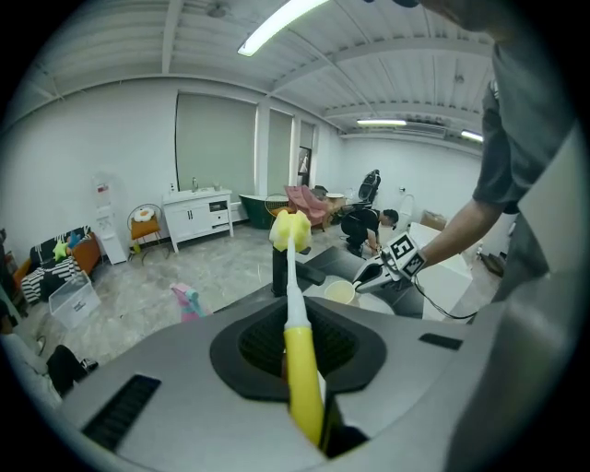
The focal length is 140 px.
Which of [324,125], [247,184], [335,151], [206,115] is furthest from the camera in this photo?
[335,151]

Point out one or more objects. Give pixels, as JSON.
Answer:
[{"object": "brush", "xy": [295, 322]}]

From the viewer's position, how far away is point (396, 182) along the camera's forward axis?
356.1cm

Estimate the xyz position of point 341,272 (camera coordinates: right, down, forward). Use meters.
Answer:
(0.190, 0.164, 0.528)

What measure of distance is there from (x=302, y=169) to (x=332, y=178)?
4.151 feet

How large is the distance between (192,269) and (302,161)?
146.24 inches

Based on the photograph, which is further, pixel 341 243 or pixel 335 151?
pixel 335 151

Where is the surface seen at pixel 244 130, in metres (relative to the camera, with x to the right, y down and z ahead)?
(-0.981, -2.018, 2.325)

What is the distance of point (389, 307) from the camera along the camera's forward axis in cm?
36.5

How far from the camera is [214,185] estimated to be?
2177mm

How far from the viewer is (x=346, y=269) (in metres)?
0.544

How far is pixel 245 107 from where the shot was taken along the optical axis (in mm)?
2121

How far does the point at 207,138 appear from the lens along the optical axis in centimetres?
193.3

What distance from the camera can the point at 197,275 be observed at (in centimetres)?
140.9

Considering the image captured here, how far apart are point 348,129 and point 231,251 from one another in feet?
17.196

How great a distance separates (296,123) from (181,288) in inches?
154.06

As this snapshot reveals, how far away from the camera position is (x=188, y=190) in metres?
2.025

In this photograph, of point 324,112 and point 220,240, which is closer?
point 220,240
